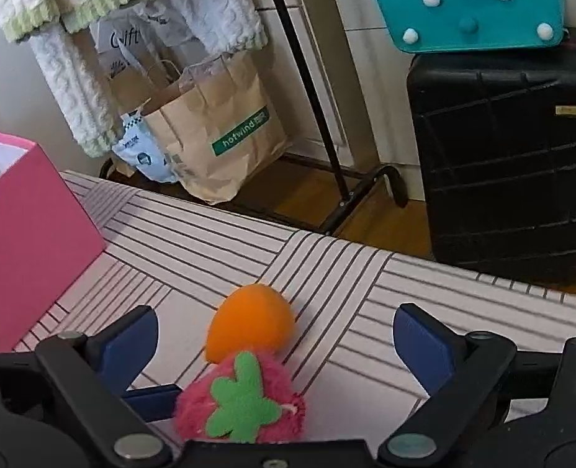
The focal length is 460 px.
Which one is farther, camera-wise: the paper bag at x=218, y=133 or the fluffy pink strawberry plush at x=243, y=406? The paper bag
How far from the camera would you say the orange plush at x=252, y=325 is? About 22.6 centimetres
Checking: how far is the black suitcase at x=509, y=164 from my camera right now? About 70.6 centimetres
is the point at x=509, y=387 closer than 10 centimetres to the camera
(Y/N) Y
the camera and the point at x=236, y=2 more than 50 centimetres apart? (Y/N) Y
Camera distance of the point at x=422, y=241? About 113.0 centimetres
